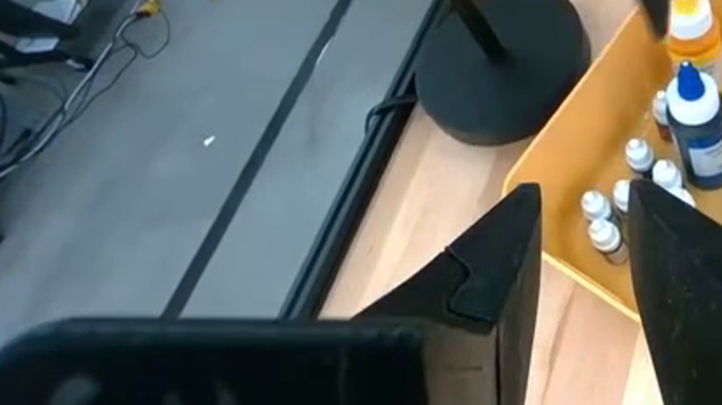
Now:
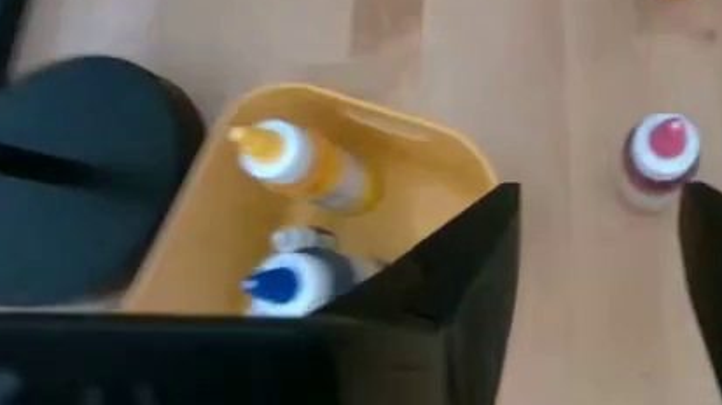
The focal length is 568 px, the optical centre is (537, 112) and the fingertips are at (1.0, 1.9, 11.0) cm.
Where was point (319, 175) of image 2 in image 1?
[713, 40]
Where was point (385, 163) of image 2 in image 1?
out of view
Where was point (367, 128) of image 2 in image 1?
out of view
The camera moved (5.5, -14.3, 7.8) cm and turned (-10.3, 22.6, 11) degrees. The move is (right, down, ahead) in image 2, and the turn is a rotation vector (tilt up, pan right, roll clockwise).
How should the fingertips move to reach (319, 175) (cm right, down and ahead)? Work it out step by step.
Same point in image 1: (713, 40)
Lens distortion: small
Corrected for the turn = (713, 40) rotated by (10.3, -22.6, -11) degrees = (460, -75)
Parallax in y = -75 − 175 = -250 px
Pixels from centre = -75 − 112 = -187 px
Depth = (focal length × move down − pixels from centre × move ahead) / parallax = (568 × (-14.3) − (-187) × 7.8) / (-250) = (-8122.4 − (-1458.6)) / (-250) = -6663.8 / (-250) = 26.7 cm
Right of the camera = (x − centre x) × depth / focal length = (319 − 537) × 26.7 / 568 = -10.2 cm
Down from the camera = (y − centre y) × depth / focal length = (175 − 112) × 26.7 / 568 = 3.0 cm
Offset = (right, down, depth) − fingertips = (-10.2, 3.0, 26.7) − (1.0, 1.9, 11.0) = (-11.2, 1.1, 15.7) cm
Between the fingers? no
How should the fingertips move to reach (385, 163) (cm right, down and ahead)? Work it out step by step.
Same point in image 1: out of view, so can't triangulate
Depth ≈ 33.3 cm
Right of the camera = (x − centre x) × depth / focal length = (385 − 537) × 33.3 / 568 = -8.9 cm
Down from the camera = (y − centre y) × depth / focal length = (163 − 112) × 33.3 / 568 = 3.0 cm
Offset = (right, down, depth) − fingertips = (-8.9, 3.0, 33.3) − (1.0, 1.9, 11.0) = (-9.9, 1.1, 22.3) cm
Between the fingers? no
